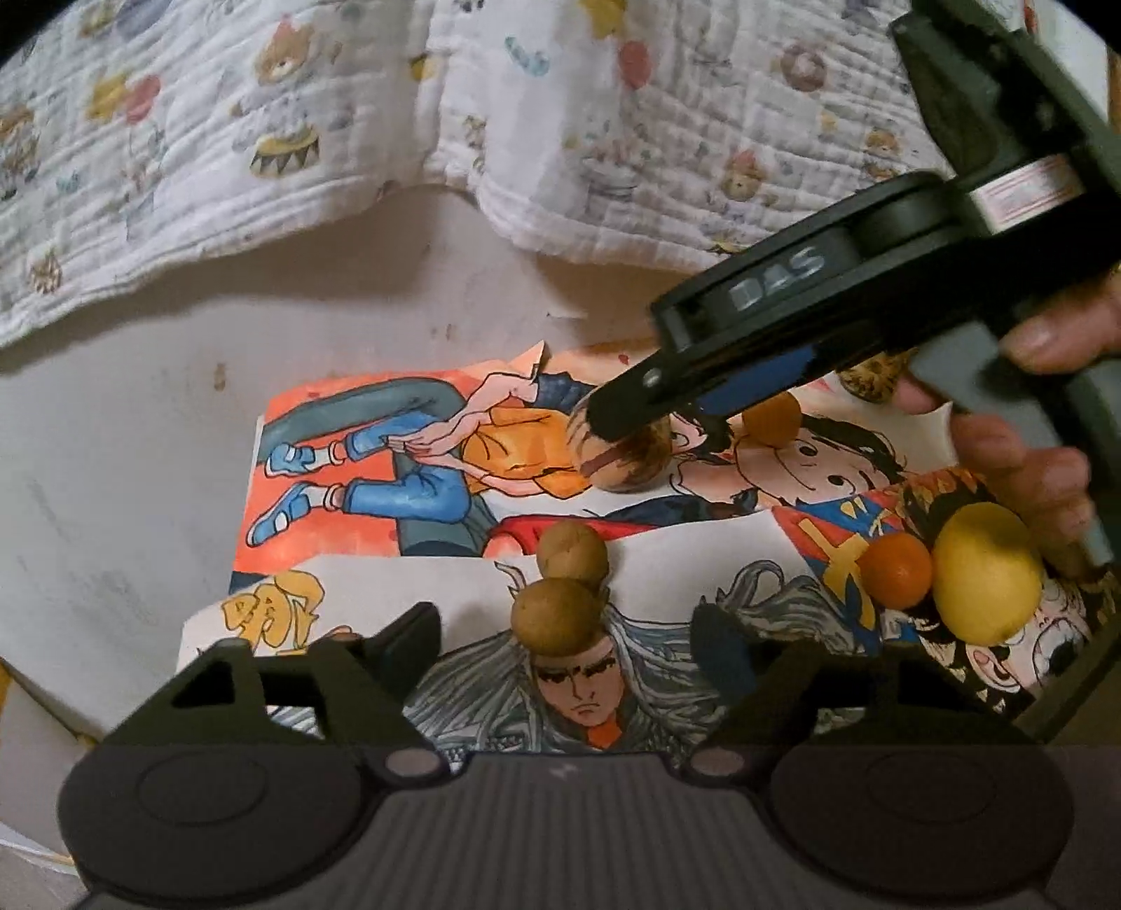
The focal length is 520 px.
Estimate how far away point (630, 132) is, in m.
0.19
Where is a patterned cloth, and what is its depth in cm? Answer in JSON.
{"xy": [667, 134], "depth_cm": 20.8}
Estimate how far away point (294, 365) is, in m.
0.28
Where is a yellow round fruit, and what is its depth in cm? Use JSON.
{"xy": [990, 573], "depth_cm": 14.9}
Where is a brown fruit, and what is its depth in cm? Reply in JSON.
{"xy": [569, 551], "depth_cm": 18.3}
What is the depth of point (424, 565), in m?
0.19
